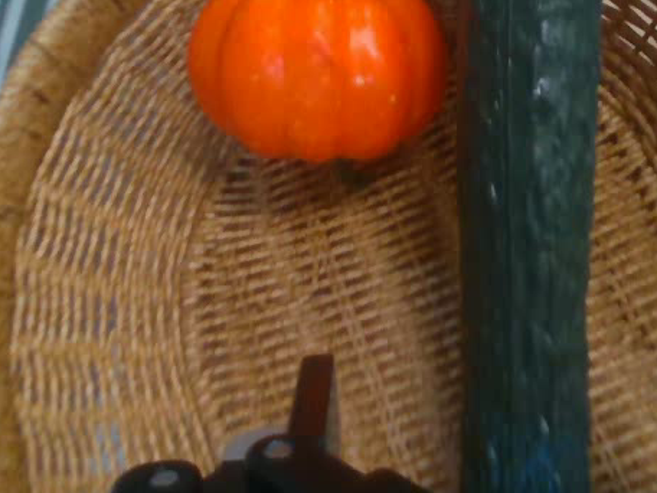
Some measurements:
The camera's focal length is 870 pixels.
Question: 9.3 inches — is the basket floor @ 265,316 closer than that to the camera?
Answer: No.

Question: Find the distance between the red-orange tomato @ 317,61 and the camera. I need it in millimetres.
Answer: 249

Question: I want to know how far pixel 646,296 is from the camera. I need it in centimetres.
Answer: 26.6

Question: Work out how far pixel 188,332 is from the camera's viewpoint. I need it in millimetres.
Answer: 310

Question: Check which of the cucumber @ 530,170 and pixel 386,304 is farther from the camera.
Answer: pixel 386,304

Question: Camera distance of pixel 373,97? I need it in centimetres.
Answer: 25.4

